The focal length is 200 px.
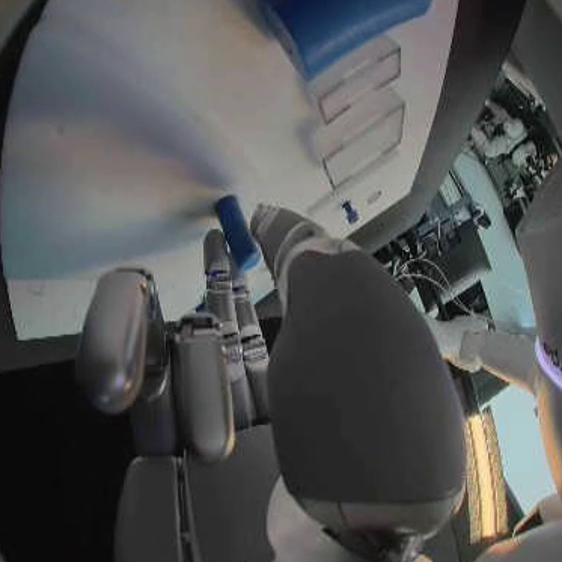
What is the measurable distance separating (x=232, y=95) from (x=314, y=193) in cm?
11.9

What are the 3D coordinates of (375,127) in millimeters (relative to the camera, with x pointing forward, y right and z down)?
(118, 64, -86)

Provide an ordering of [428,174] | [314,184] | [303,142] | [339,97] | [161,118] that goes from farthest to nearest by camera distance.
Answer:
[428,174]
[314,184]
[303,142]
[339,97]
[161,118]

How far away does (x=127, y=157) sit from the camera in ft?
0.247

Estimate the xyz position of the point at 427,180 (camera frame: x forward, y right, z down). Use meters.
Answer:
(0.299, 0.263, -0.154)

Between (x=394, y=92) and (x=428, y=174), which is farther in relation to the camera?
(x=428, y=174)

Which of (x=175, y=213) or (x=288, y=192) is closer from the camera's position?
(x=175, y=213)

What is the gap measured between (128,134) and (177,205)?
53mm

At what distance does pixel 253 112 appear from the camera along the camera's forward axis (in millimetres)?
94

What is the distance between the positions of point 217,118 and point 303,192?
0.342 ft

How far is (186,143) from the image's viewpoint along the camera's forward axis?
90 millimetres

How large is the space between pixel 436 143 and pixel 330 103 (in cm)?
21.2

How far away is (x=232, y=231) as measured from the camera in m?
0.122

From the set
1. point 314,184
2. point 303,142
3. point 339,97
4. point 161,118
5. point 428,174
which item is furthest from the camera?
point 428,174

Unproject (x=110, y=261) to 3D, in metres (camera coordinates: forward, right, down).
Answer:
(0.117, -0.122, -0.014)

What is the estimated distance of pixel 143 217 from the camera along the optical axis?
0.110 m

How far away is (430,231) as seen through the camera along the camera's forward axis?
120.7 cm

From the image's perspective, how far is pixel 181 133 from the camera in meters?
0.084

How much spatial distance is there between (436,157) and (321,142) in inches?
9.82

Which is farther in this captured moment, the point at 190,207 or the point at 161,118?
the point at 190,207

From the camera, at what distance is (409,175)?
9.68 inches

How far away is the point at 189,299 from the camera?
24.2 cm

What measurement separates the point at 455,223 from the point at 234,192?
1758 millimetres
